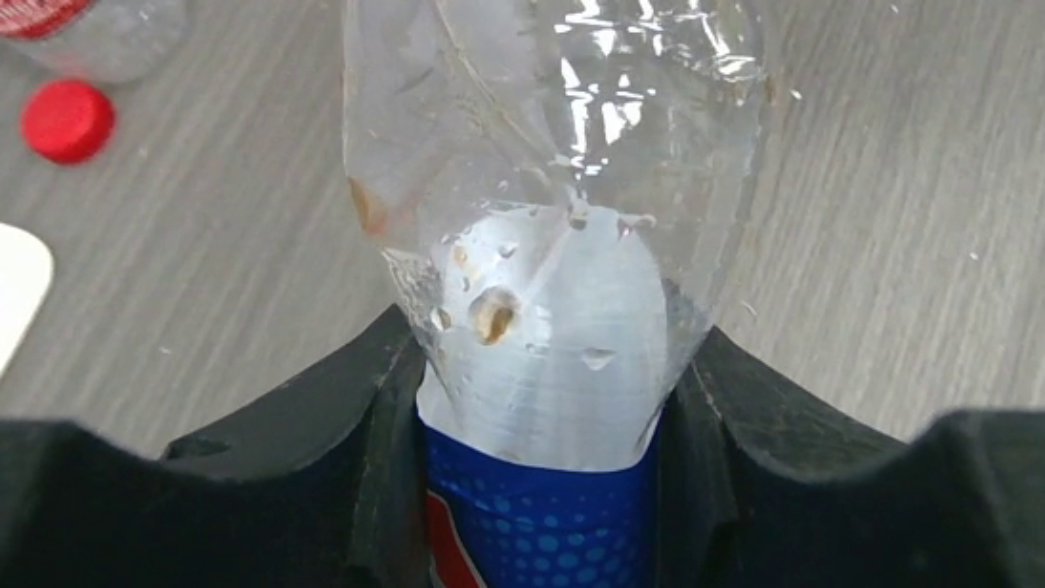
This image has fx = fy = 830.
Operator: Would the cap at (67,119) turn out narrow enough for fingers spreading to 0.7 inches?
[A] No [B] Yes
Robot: [A] No
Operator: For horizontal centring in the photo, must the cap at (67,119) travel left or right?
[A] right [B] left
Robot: [A] right
